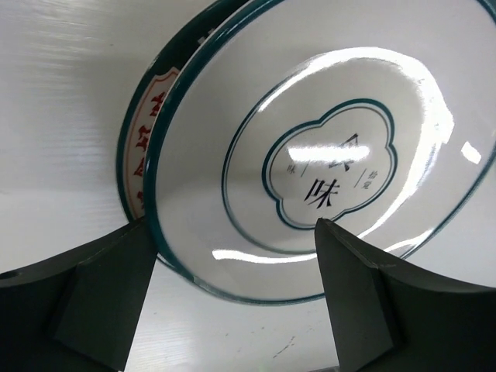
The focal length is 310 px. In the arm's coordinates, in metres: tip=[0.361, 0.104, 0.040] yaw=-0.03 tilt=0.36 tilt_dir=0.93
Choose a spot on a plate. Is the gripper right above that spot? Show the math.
Plate: at (308, 112)
Going straight down, the gripper lands at: (235, 222)
Gap right in the image ≈ 0.032 m
Gap up in the image ≈ 0.052 m
Image right, in the arm's axes = (cos(yaw), sin(yaw)) = (cos(-0.03), sin(-0.03)) = (1.000, -0.030)
Image up, in the arm's axes = (-sin(yaw), cos(yaw)) = (0.030, 1.000)
Move = gap right · image right + gap up · image up = 0.032 · (1.000, -0.030) + 0.052 · (0.030, 1.000) = (0.034, 0.051) m
Goal = tip + move = (0.361, 0.104) + (0.034, 0.051) = (0.395, 0.155) m
Distance to move = √(0.034² + 0.051²) = 0.061 m
Lined up (within 0.02 m)? 0.061 ≥ 0.02, so no
